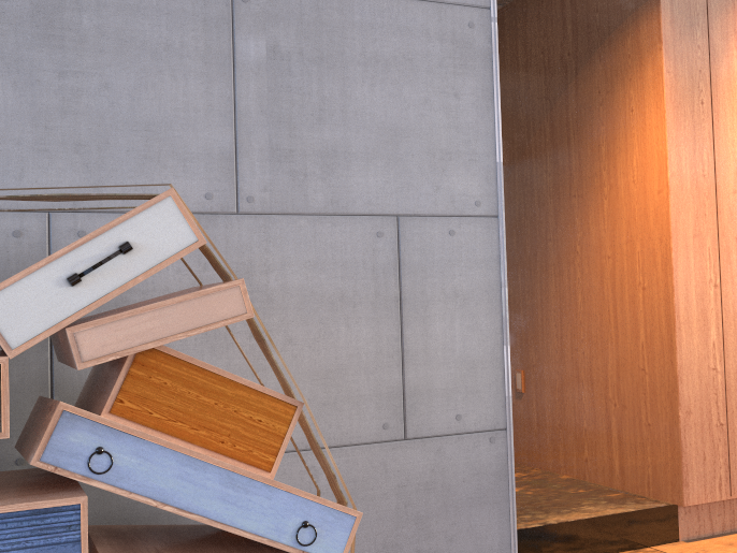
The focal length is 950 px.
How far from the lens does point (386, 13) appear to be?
2991 millimetres

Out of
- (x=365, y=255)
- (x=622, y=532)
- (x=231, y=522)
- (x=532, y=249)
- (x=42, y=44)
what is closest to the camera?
(x=231, y=522)

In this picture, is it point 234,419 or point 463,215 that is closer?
point 234,419

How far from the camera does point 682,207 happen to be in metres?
3.99

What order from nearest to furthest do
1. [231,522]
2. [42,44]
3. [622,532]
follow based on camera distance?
[231,522] → [42,44] → [622,532]

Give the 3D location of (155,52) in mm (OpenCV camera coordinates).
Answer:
(-594, -629, 2727)

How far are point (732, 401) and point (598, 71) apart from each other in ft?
5.41

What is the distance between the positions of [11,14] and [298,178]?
0.87 m

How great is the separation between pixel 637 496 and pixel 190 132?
103 inches

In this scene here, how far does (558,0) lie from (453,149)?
6.82 ft

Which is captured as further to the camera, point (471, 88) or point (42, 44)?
point (471, 88)

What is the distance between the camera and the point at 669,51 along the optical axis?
401 cm

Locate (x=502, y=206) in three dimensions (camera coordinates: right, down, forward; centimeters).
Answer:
(44, -23, 311)

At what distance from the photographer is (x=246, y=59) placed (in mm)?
2822

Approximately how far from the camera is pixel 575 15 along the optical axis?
4.61 metres

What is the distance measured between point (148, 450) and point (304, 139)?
47.9 inches

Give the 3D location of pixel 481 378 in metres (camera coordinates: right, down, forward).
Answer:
(0.37, 0.33, 3.06)

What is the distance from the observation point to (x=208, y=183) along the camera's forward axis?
109 inches

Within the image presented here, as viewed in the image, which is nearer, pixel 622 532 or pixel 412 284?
pixel 412 284

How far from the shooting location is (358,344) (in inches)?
114

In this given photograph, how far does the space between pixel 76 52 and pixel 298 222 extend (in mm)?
758

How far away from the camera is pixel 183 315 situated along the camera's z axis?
1.94 metres

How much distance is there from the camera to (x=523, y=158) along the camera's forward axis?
201 inches
